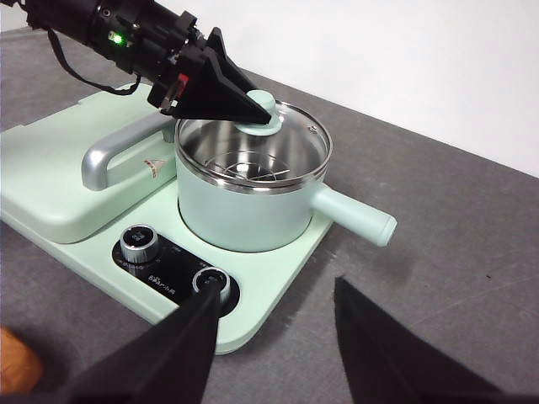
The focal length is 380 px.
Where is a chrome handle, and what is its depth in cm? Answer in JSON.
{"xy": [109, 146], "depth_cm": 36.9}
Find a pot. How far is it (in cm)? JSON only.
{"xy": [251, 188], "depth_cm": 32.8}
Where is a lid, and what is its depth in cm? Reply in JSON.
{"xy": [274, 157], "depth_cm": 42.8}
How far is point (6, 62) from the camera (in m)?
0.719
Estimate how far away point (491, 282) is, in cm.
47.2
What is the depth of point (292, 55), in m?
0.777
